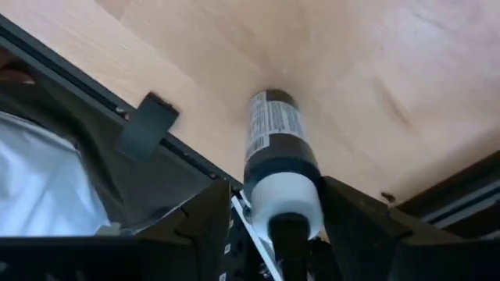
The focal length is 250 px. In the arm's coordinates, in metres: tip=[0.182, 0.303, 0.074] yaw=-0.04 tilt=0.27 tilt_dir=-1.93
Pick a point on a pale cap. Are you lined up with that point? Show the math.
Pale cap: at (287, 197)
Where the gripper would land: (275, 184)
Gap right in the image ≈ 0.003 m
Gap up in the image ≈ 0.013 m (as if seen from straight overhead; perspective puts the point's pixel below the landing spot)
Image right, in the arm's axes = (cos(yaw), sin(yaw)) = (cos(-0.04), sin(-0.04)) = (0.999, -0.040)
Image up, in the arm's axes = (-sin(yaw), cos(yaw)) = (0.040, 0.999)
Move = gap right × image right + gap up × image up = 0.003 × (0.999, -0.040) + 0.013 × (0.040, 0.999) = (0.004, 0.013) m
New position = tip + move = (0.182, 0.303) + (0.004, 0.013) = (0.186, 0.316) m
Length of the move = √(0.004² + 0.013²) = 0.014 m
Lined up (within 0.02 m)? 0.014 < 0.02, so yes
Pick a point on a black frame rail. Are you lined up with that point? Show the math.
Black frame rail: at (66, 70)
Where the gripper would land: (275, 184)
Gap right in the image ≈ -0.145 m
Gap up in the image ≈ 0.019 m
Image right, in the arm's axes = (cos(yaw), sin(yaw)) = (cos(-0.04), sin(-0.04)) = (0.999, -0.040)
Image up, in the arm's axes = (-sin(yaw), cos(yaw)) = (0.040, 0.999)
Move = gap right × image right + gap up × image up = -0.145 × (0.999, -0.040) + 0.019 × (0.040, 0.999) = (-0.144, 0.025) m
New position = tip + move = (0.182, 0.303) + (-0.144, 0.025) = (0.038, 0.328) m
Length of the move = √((-0.144)² + 0.025²) = 0.146 m
Lined up (within 0.02 m)? 0.146 ≥ 0.02, so no
